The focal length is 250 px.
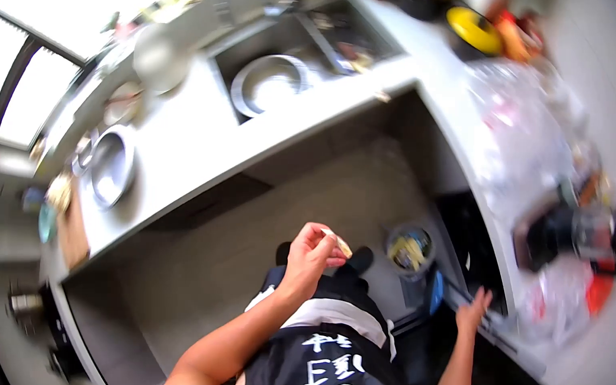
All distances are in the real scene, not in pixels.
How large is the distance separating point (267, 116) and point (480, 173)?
686mm

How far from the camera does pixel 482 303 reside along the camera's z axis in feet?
1.559

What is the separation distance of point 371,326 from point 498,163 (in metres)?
0.571

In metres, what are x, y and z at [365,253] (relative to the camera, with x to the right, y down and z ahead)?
(0.312, 0.329, 1.292)

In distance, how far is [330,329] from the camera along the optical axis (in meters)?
0.403

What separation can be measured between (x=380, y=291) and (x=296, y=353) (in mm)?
1068

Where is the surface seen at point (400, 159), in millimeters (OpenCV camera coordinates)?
(475, -170, 1205)

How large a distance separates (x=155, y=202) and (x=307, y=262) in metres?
0.651

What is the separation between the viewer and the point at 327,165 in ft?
4.299

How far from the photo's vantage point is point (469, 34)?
0.520 meters

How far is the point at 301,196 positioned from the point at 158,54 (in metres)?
1.019

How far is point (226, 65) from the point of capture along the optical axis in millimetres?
858

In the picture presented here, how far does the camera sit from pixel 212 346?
302 mm

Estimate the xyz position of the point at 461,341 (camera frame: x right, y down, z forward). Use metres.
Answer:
(0.361, 0.345, 0.416)

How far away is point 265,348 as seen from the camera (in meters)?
0.351

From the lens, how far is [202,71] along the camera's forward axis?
0.776 m

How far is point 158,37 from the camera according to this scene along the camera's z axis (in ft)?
2.263
